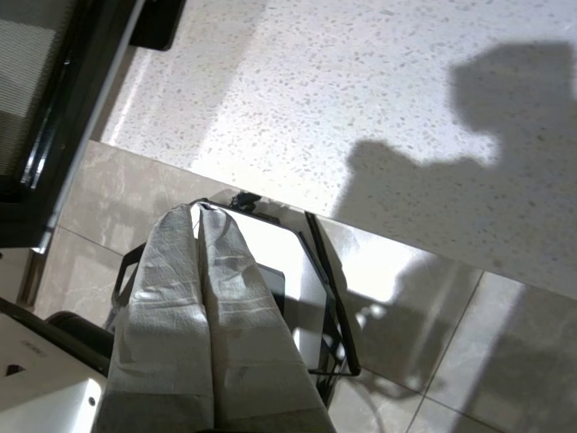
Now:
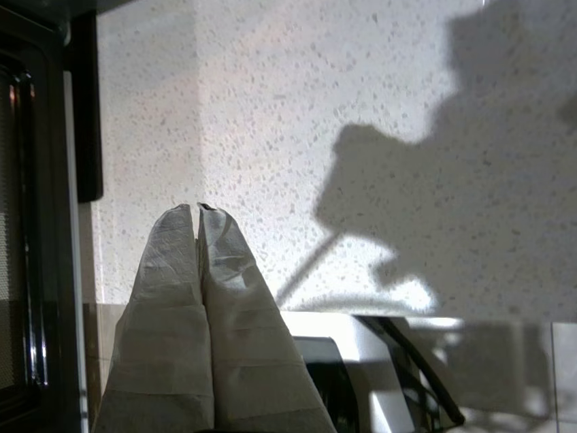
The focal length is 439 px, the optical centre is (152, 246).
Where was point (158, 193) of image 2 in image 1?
[228, 65]
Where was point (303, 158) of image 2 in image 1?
[383, 79]
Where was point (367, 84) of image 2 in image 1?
[475, 30]
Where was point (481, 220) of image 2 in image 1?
[509, 184]
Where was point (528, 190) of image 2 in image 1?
[561, 172]
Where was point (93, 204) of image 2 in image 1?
[156, 54]
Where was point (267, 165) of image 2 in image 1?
[346, 74]
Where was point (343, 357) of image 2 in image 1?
[286, 292]
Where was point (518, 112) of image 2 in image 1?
out of view
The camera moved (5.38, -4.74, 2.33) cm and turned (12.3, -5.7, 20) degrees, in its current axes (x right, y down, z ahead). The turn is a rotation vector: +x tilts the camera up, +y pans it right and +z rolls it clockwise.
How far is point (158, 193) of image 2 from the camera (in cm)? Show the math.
Same point in image 1: (228, 65)
Lens distortion: small
With the camera's turn undone = (228, 65) rotated by (-12.3, 5.7, -20) degrees = (219, 143)
Parallax in x = 219 − 158 = 61 px
Pixels from centre = 219 − 152 = 67 px
Depth = (focal length × move right − pixels from centre × move ahead) / parallax = (439 × 5.38 − 67 × 2.33) / 61 = (2361.82 − 156.11) / 61 = 2205.71 / 61 = 36.2 cm
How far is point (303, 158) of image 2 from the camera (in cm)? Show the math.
Same point in image 1: (383, 79)
Lens distortion: small
With the camera's turn undone = (383, 79) rotated by (-12.3, 5.7, -20) degrees = (366, 100)
Parallax in x = 366 − 303 = 63 px
Pixels from centre = 366 − 152 = 214 px
Depth = (focal length × move right − pixels from centre × move ahead) / parallax = (439 × 5.38 − 214 × 2.33) / 63 = (2361.82 − 498.62) / 63 = 1863.2 / 63 = 29.6 cm
